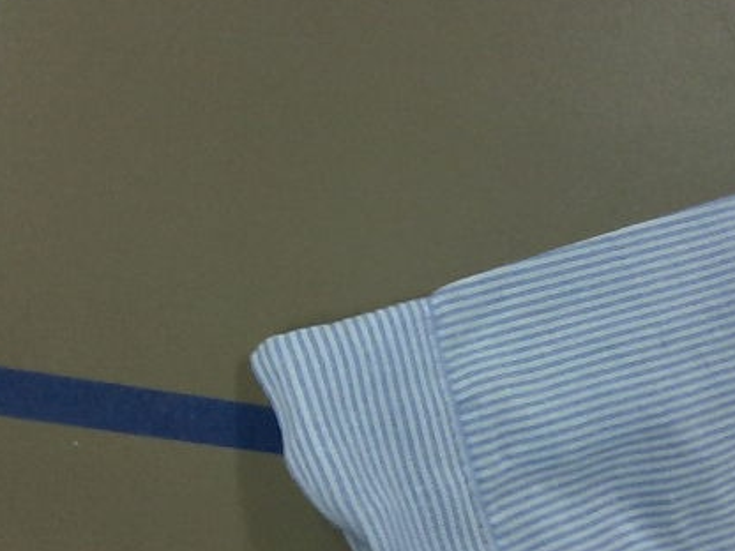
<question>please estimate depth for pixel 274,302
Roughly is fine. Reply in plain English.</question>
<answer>Pixel 274,302 lies at roughly 18 centimeters from the camera.</answer>
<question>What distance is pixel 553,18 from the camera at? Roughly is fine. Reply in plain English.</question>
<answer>The camera is separated from pixel 553,18 by 21 centimeters.</answer>
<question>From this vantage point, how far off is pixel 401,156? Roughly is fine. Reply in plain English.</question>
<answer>Relative to the camera, pixel 401,156 sits at a depth of 20 centimeters.</answer>
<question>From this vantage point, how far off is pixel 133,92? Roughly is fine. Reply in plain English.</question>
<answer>Seen from the camera, pixel 133,92 lies at a depth of 19 centimeters.</answer>
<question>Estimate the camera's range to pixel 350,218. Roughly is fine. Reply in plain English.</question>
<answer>In camera coordinates, pixel 350,218 has a depth of 19 centimeters.</answer>
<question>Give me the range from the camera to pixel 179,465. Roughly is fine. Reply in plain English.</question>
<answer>The photo places pixel 179,465 at a depth of 17 centimeters.</answer>
